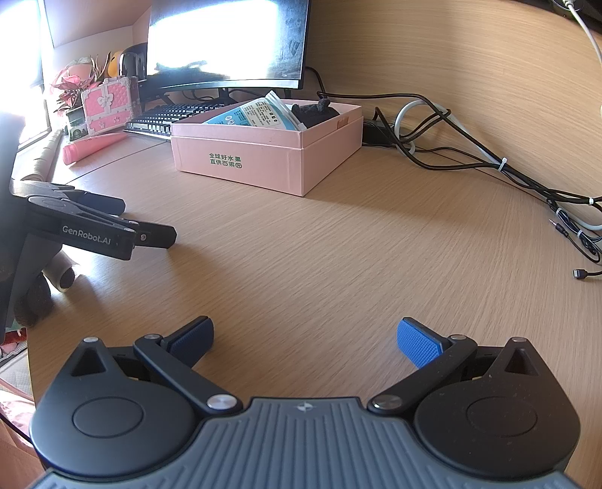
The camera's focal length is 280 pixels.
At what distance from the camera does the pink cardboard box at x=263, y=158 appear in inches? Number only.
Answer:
10.7
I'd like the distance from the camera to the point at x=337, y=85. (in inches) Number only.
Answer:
18.9
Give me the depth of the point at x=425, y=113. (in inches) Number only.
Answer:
15.4
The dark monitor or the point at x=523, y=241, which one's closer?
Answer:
point at x=523, y=241
